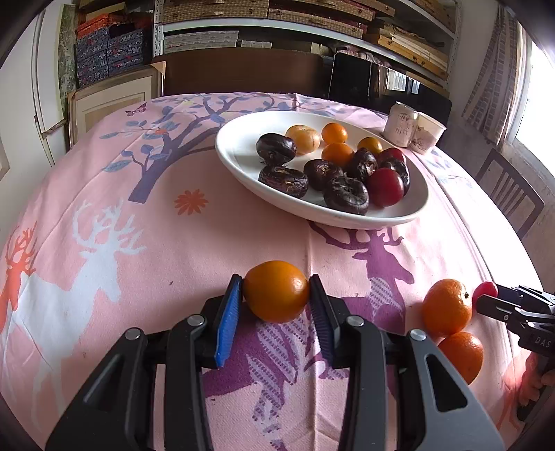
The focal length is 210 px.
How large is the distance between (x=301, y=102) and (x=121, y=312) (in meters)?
0.53

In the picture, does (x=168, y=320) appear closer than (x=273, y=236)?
Yes

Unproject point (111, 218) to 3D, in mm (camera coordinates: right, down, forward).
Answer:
(-155, -10, 160)

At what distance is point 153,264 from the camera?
0.456 feet

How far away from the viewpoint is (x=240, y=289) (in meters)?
0.12

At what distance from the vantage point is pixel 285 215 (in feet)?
0.62

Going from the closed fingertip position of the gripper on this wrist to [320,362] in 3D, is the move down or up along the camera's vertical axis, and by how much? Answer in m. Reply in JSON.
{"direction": "down", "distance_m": 0.046}

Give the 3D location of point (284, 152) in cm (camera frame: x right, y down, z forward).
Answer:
(1.0, -7.6, 20.4)

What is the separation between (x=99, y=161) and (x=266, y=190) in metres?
0.26

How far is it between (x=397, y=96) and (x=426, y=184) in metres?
1.17

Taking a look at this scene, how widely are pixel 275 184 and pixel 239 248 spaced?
57 millimetres

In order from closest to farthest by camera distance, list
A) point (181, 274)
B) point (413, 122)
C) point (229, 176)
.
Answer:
point (181, 274) < point (229, 176) < point (413, 122)

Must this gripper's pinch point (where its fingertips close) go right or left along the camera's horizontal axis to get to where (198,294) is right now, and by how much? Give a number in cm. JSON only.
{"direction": "left", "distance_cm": 5.0}

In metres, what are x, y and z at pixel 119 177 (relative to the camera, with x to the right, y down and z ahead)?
(-0.185, -0.061, 0.200)

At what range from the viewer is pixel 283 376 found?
0.333 ft

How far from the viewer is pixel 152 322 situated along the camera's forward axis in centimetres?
11.1

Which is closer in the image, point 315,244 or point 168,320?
point 168,320

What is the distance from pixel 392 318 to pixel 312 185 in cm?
13.8

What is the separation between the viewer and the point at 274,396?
9.3 centimetres

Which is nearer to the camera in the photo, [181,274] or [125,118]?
[181,274]

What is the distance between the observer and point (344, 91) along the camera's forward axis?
0.91 meters

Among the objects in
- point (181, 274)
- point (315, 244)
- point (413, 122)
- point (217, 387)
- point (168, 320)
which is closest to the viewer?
point (217, 387)

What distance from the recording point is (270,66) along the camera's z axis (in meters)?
0.86

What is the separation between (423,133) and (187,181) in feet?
1.49

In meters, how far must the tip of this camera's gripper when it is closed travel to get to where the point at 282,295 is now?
0.02

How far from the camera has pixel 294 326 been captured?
0.12 meters

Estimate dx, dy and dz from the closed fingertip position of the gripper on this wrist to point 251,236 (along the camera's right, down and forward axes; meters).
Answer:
(-0.018, -0.028, 0.038)
